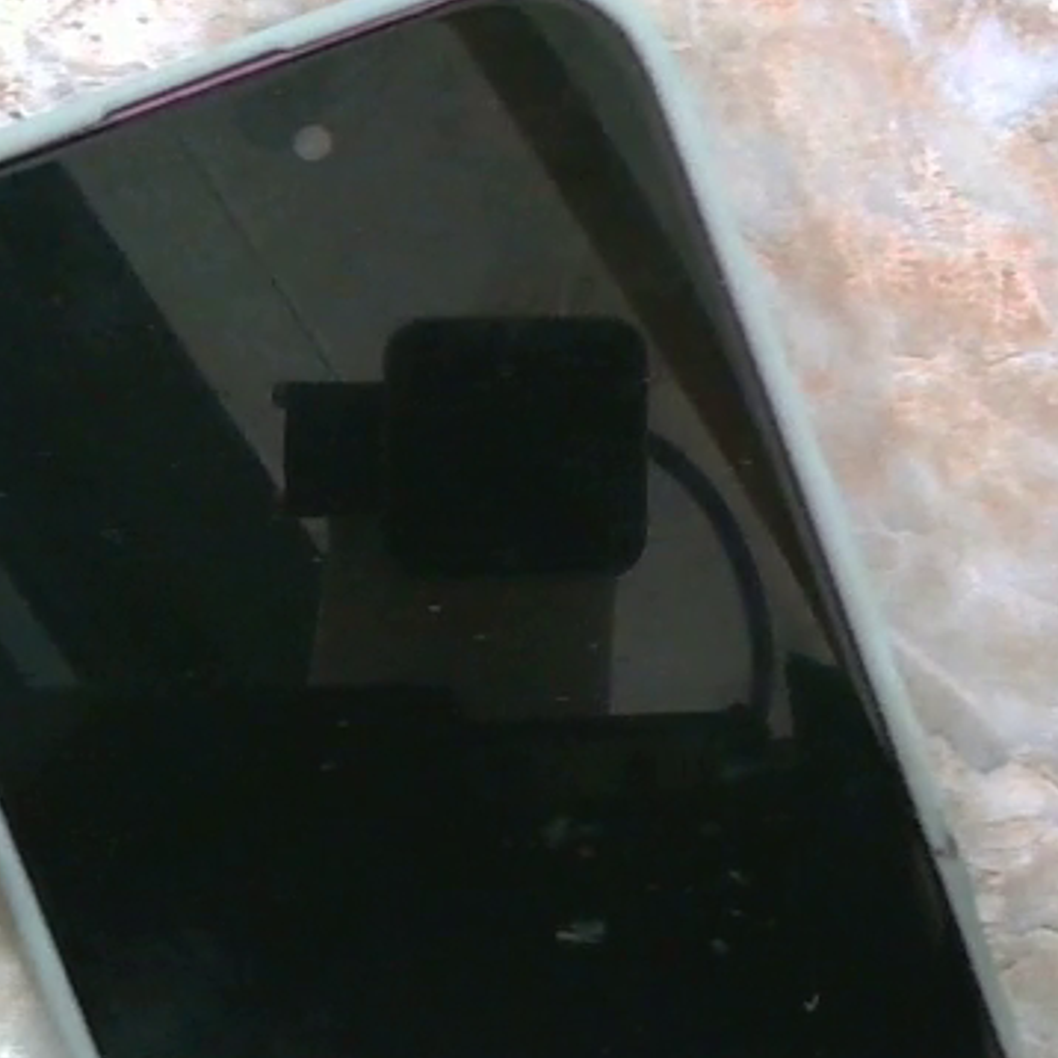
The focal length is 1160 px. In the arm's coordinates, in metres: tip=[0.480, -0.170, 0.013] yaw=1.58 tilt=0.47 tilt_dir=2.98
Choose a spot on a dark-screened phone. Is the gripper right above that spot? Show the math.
Dark-screened phone: at (450, 731)
Where the gripper would land: (516, 848)
Offset right in the image ≈ -0.006 m
Offset up in the image ≈ 0.010 m
Image right, in the arm's axes = (cos(yaw), sin(yaw)) = (cos(1.58), sin(1.58)) = (-0.009, 1.000)
Image up, in the arm's axes = (-sin(yaw), cos(yaw)) = (-1.000, -0.009)
Move = offset right * image right + offset up * image up = -0.006 * (-0.009, 1.000) + 0.010 * (-1.000, -0.009) = (-0.010, -0.006) m
New position = tip + move = (0.480, -0.170) + (-0.010, -0.006) = (0.470, -0.176) m
Length of the move = sqrt((-0.010)^2 + (-0.006)^2) = 0.012 m
Lined up (within 0.02 m)? 0.012 < 0.02, so yes
